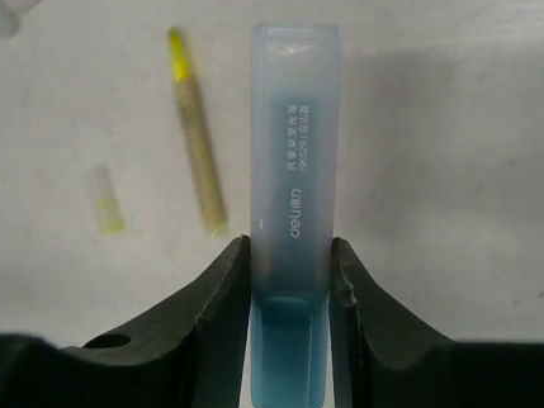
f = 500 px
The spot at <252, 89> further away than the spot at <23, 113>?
no

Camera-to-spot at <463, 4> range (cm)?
18.3 cm

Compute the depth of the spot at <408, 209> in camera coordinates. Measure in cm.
21.5 cm

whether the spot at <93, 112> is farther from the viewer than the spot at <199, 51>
yes

